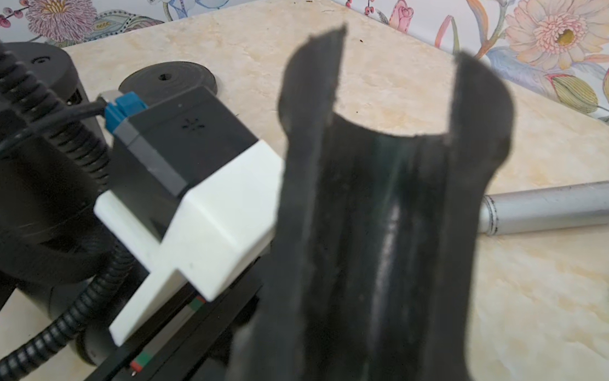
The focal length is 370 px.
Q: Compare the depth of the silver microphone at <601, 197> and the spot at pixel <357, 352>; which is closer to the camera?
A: The spot at pixel <357, 352>, I think.
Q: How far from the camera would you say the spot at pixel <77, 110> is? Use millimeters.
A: Roughly 116 mm.
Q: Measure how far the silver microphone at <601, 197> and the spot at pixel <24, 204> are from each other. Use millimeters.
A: 376 mm
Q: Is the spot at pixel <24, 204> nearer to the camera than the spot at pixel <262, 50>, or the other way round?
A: The spot at pixel <24, 204> is closer to the camera.
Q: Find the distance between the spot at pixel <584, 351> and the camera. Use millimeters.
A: Around 244 mm.
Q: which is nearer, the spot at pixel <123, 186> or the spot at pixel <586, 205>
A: The spot at pixel <123, 186> is closest.
